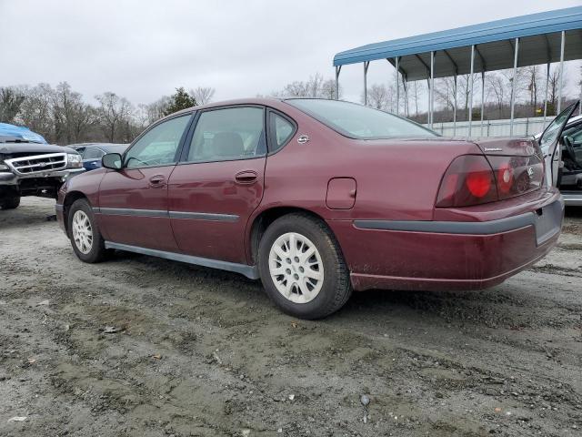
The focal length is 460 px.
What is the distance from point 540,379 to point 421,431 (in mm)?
784

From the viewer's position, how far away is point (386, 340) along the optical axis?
107 inches

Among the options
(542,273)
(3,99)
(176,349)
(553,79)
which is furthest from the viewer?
(3,99)

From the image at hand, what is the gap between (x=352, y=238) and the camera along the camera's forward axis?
8.80ft

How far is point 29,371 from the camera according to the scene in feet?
8.20

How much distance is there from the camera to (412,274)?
254 centimetres

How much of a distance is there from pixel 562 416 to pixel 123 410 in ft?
6.36

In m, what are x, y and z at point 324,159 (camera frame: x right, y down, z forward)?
(0.21, -0.36, 2.82)

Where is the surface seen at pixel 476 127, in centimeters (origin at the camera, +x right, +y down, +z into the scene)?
(611, -300, 1495)

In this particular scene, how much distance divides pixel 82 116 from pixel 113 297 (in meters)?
61.4

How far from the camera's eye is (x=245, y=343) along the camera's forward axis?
109 inches

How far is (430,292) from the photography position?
3504 mm

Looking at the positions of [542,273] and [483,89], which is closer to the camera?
[542,273]

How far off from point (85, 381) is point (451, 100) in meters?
15.5

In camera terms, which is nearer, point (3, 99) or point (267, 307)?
point (267, 307)

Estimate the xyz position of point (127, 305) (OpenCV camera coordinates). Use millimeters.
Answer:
(-1270, 676, 3541)

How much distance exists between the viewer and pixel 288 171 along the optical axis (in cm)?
297

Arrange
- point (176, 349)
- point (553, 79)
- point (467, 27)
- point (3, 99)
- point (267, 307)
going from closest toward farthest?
point (176, 349)
point (267, 307)
point (467, 27)
point (553, 79)
point (3, 99)

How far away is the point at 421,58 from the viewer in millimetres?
13359

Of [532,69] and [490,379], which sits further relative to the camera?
[532,69]

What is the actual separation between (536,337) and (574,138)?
5.58m

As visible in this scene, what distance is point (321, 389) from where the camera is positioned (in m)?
2.23

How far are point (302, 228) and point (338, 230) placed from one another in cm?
27
